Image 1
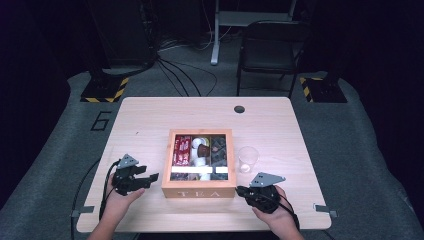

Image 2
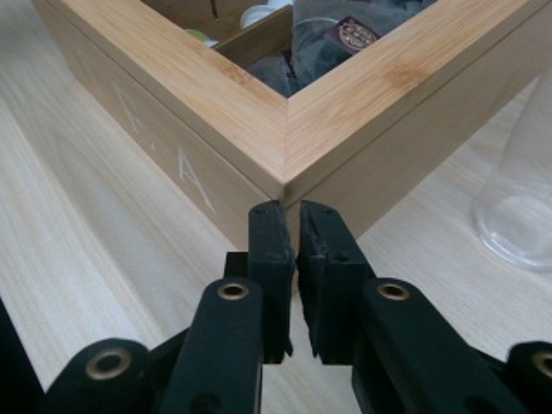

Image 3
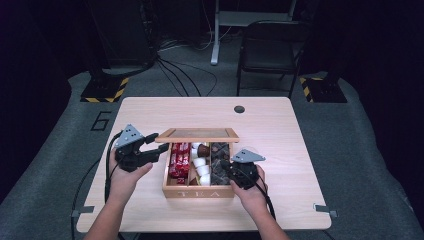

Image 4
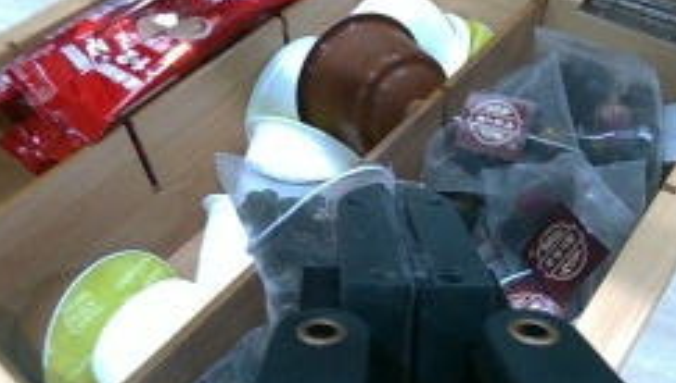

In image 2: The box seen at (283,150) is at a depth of 10.7 cm.
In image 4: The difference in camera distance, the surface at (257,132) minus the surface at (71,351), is 5.4 cm.
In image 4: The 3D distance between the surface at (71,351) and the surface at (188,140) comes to 8.0 cm.
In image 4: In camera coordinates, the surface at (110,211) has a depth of 19.4 cm.
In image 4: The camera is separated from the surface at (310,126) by 20.6 cm.
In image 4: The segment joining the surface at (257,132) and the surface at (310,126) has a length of 2.1 cm.
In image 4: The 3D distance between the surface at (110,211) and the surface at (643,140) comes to 16.9 cm.
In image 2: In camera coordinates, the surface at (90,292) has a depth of 17.7 cm.
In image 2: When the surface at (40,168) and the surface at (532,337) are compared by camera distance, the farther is the surface at (40,168).
